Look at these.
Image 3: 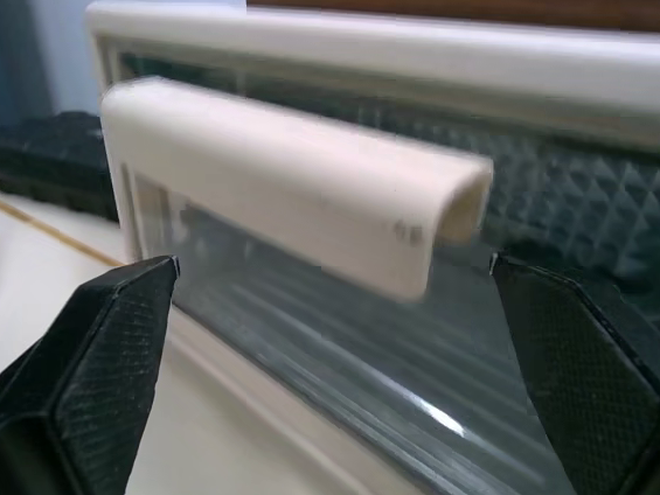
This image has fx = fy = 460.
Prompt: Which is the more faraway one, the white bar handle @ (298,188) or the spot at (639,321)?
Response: white bar handle @ (298,188)

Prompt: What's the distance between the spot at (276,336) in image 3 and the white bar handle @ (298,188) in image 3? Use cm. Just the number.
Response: 14.4

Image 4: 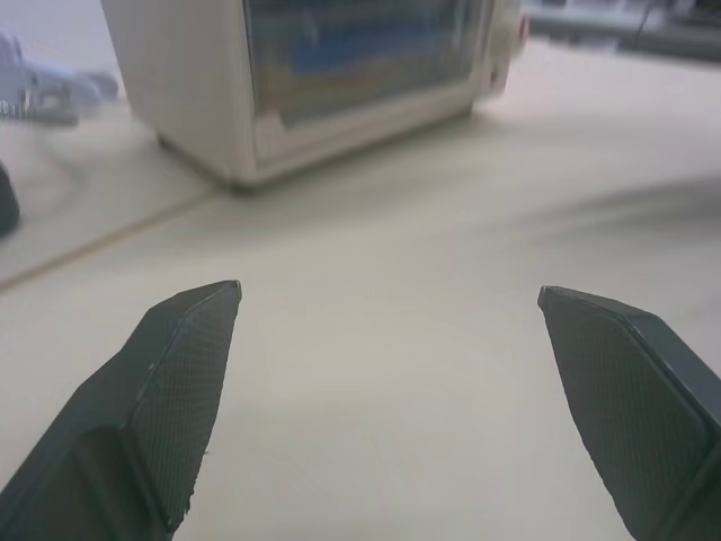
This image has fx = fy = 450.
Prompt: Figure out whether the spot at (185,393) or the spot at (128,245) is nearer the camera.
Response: spot at (185,393)

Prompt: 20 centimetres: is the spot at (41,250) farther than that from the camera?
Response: yes

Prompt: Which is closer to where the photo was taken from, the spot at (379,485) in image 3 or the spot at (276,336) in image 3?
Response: spot at (379,485) in image 3

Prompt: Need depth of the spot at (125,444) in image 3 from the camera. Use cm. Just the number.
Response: 7.0

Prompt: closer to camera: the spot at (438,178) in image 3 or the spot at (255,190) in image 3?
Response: spot at (438,178) in image 3

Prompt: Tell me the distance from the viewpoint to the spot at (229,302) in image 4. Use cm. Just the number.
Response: 9.5

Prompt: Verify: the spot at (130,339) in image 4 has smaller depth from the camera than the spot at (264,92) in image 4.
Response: yes

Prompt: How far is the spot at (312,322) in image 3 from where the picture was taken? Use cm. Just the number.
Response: 26.3

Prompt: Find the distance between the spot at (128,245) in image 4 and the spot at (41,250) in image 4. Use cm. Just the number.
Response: 4.5

